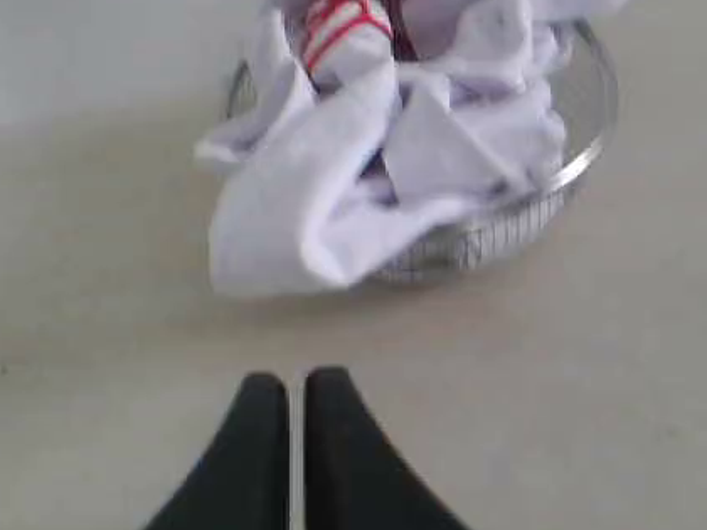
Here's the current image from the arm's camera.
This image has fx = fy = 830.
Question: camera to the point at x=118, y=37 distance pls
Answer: Approximately 64.0 cm

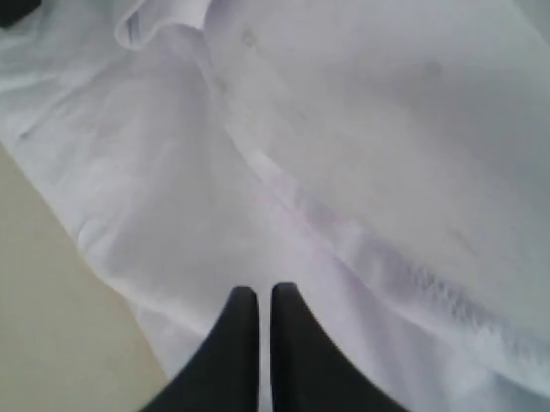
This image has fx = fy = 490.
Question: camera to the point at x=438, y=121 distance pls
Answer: Approximately 16.9 cm

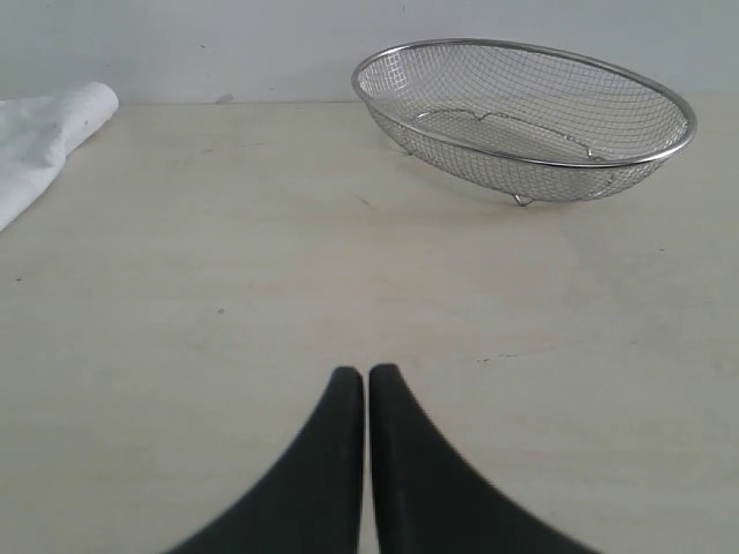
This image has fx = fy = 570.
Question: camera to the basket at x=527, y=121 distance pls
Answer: Approximately 61.7 cm

